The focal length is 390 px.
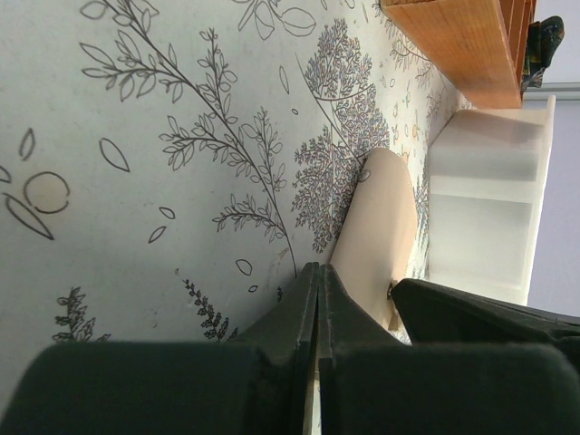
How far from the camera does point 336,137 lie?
15.7 centimetres

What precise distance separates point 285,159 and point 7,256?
80 mm

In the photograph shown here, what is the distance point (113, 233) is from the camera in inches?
3.23

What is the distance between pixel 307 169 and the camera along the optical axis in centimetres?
14.2

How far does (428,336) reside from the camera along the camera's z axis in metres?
0.163

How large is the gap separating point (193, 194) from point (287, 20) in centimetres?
6.4

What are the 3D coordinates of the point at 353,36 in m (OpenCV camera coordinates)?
(0.027, -0.074, 0.159)

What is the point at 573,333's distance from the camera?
0.109 m

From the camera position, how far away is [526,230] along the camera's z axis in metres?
0.256

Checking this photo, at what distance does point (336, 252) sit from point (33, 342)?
0.114 metres

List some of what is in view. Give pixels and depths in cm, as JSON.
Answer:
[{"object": "card holder", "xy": [381, 218], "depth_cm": 17.5}]

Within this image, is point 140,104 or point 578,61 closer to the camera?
point 140,104

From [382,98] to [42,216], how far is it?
0.164 metres

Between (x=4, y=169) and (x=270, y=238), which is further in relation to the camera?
(x=270, y=238)

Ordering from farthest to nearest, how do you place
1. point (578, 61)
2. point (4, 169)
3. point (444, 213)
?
point (578, 61), point (444, 213), point (4, 169)

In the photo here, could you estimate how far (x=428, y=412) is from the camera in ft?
0.095

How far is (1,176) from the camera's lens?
0.065 meters

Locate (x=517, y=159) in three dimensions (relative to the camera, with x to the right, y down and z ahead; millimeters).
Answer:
(149, -38, 242)
